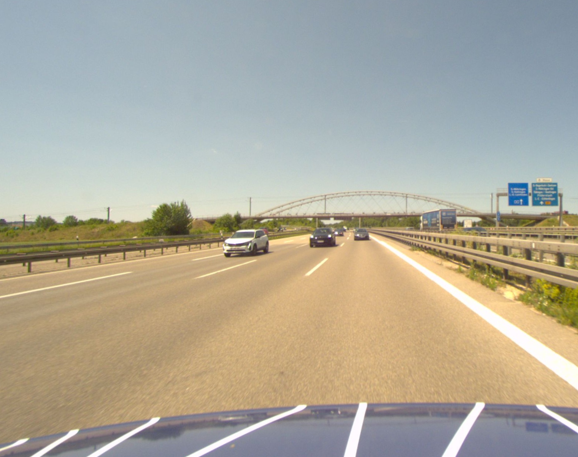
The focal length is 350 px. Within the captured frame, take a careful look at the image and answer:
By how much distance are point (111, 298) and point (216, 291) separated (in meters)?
2.62

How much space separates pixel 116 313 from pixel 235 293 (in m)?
2.63

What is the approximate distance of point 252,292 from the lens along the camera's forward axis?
9893 mm

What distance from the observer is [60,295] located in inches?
456

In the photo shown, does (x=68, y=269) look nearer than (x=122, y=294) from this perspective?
No

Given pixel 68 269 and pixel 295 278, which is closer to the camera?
pixel 295 278

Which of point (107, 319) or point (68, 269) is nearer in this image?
point (107, 319)

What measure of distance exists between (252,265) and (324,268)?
405 cm

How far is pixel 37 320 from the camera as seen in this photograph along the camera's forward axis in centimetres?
828

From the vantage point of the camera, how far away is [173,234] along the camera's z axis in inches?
2674

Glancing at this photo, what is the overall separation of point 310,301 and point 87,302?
5816 millimetres

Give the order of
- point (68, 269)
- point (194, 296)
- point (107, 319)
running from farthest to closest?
point (68, 269) > point (194, 296) > point (107, 319)

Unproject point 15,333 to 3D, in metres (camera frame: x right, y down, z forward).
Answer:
(-4.60, 1.84, 7.26)

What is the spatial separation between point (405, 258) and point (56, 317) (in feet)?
44.8

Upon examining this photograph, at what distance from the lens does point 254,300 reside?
860cm

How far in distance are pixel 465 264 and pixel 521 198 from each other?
6189cm

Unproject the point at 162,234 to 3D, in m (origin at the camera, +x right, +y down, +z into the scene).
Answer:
(-20.58, 0.99, 65.83)

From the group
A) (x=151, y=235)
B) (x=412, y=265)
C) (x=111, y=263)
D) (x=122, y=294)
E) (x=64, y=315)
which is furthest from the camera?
(x=151, y=235)

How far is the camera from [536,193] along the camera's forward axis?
194 feet

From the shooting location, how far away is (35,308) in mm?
9611

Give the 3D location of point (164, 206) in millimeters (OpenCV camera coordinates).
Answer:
(-20617, -3955, 67078)

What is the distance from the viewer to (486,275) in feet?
31.5

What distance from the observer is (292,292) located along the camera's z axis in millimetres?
9290
